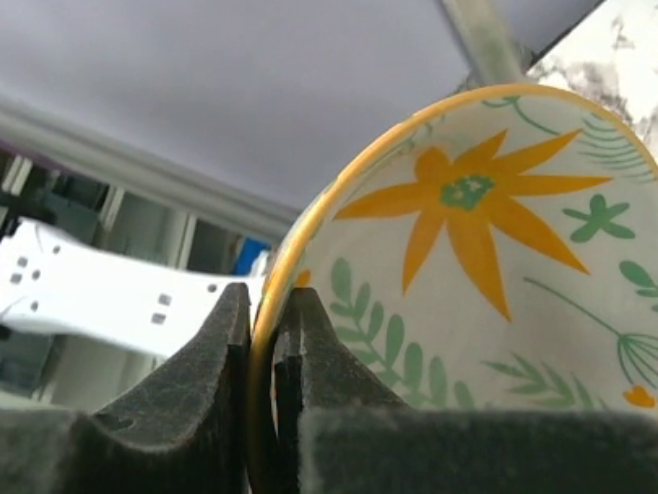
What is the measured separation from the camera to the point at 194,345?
0.104 m

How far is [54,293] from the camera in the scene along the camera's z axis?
1.159 feet

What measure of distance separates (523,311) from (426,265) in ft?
0.114

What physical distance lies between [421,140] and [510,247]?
1.86 inches

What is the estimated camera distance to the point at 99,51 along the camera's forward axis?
20.89 inches

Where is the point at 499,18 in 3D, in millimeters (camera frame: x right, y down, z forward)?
(45, -61, 169)

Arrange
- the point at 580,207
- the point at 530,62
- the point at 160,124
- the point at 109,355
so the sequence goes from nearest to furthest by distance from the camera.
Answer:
1. the point at 580,207
2. the point at 530,62
3. the point at 160,124
4. the point at 109,355

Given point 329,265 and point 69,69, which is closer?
point 329,265

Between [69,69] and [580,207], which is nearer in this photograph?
[580,207]

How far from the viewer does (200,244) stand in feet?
8.295

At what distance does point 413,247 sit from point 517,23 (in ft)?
1.273

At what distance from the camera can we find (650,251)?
17.9 cm

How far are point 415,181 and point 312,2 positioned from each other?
0.367 m

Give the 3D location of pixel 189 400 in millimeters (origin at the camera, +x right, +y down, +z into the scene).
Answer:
(-18, 20, 82)

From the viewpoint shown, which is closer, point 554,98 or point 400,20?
point 554,98

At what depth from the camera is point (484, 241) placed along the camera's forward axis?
17.8 centimetres

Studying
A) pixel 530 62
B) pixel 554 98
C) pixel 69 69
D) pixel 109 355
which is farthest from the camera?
pixel 109 355

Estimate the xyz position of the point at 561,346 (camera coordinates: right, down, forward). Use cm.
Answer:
(6.6, 2.8, 18.5)

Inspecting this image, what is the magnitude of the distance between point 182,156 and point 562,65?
1.200ft

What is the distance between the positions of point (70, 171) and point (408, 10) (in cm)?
35.4

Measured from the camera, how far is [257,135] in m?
0.606

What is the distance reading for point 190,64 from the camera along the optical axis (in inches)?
21.17

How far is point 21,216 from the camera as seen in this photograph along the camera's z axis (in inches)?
15.13
